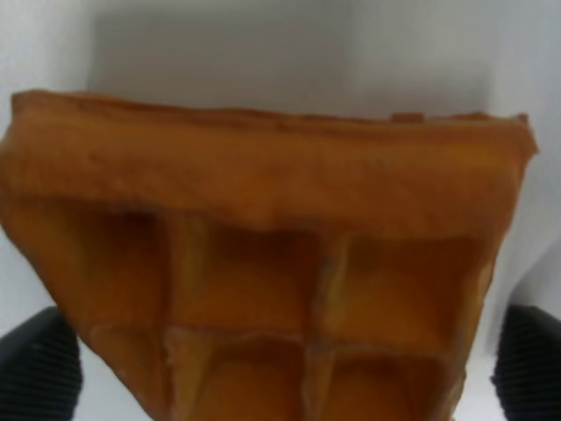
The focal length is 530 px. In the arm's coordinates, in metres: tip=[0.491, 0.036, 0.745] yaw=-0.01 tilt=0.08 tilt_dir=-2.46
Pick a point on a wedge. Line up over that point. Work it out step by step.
Wedge: pixel (280, 373)
Spot straight below the gripper: (293, 344)
Offset right in the picture ≈ -0.002 m
Offset up in the picture ≈ 0.010 m, ignoring height (the point only appears below the landing spot because of the viewpoint)
Picture right, in the arm's axes = (cos(yaw), sin(yaw)) = (cos(-0.01), sin(-0.01)) = (1.000, -0.010)
Picture up, in the arm's axes = (-sin(yaw), cos(yaw)) = (0.010, 1.000)
Move = offset right × picture right + offset up × picture up = -0.002 × (1.000, -0.010) + 0.010 × (0.010, 1.000) = (-0.002, 0.010) m
New position = tip + move = (0.491, 0.036) + (-0.002, 0.010) = (0.489, 0.046) m
Distance to move = √((-0.002)² + 0.010²) = 0.010 m
Lined up to begin with (within 0.02 m)? 0.010 < 0.02, so yes
